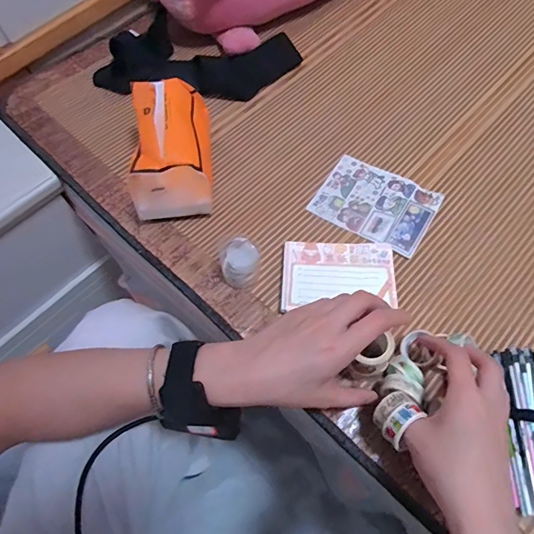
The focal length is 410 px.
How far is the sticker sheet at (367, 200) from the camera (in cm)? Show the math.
Opposite edges: (325, 180), (427, 227)
True size ≈ 13.8 cm
Size in the image = √((427 − 325)² + (227 − 180)²) = 112 px
Distance from the camera = focal length × true size ÷ size in the image = 410 × 13.8 ÷ 112 = 50.5 cm
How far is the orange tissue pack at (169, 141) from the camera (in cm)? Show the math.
Opposite edges: (170, 78), (170, 218)
True size ≈ 16.4 cm
Size in the image = 218 − 78 = 140 px
Distance from the camera = focal length × true size ÷ size in the image = 410 × 16.4 ÷ 140 = 48.0 cm
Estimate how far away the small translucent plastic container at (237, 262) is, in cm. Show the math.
Opposite edges: (239, 237), (239, 288)
True size ≈ 5.6 cm
Size in the image = 288 − 237 = 51 px
Distance from the camera = focal length × true size ÷ size in the image = 410 × 5.6 ÷ 51 = 45.0 cm
